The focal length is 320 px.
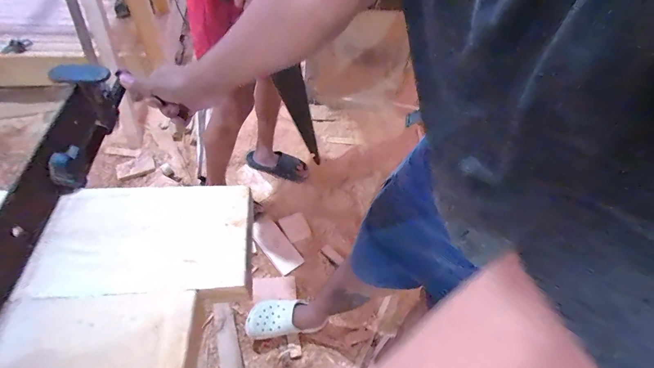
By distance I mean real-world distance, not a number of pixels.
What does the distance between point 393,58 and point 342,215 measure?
719 mm

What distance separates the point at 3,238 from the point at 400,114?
1.390 metres

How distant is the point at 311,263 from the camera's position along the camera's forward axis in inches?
47.51

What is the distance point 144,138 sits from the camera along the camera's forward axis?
1452 mm

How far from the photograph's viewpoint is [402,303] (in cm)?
113.3

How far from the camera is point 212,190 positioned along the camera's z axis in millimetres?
372

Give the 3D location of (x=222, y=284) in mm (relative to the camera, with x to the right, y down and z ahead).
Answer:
(-100, 96, 307)

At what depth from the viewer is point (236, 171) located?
1.372 metres

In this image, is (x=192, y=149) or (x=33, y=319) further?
(x=192, y=149)

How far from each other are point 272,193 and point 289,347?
0.598 metres

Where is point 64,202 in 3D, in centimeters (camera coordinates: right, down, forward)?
(-27.7, 2.0, 33.9)

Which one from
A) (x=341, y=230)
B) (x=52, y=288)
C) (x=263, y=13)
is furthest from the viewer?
(x=341, y=230)

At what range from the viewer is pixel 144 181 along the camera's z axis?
1.352m

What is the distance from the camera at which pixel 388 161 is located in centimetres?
146.6

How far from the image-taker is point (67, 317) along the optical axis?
0.903 feet

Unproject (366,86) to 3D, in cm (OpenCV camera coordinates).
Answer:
(18.0, -44.9, 147.8)

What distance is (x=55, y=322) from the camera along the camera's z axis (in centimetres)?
27.1

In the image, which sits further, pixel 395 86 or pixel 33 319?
pixel 395 86

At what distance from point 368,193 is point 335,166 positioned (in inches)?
7.68

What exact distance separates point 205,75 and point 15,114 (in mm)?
1661

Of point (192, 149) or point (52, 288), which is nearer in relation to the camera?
point (52, 288)

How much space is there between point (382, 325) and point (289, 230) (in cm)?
48.6

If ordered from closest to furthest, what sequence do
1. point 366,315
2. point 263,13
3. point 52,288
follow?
point 52,288 < point 263,13 < point 366,315
